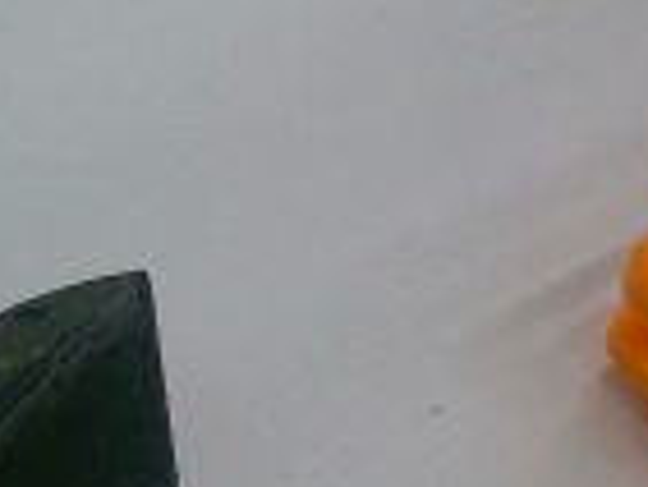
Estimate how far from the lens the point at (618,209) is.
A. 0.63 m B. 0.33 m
B
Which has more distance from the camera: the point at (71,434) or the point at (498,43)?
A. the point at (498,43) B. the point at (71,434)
A
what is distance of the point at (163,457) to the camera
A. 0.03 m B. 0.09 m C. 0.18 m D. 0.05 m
B
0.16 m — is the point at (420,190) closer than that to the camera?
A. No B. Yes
A
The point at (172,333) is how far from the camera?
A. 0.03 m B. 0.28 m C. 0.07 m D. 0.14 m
B
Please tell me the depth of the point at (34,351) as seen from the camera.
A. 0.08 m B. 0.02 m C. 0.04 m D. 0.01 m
A
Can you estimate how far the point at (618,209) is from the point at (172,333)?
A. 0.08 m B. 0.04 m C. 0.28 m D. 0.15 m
D
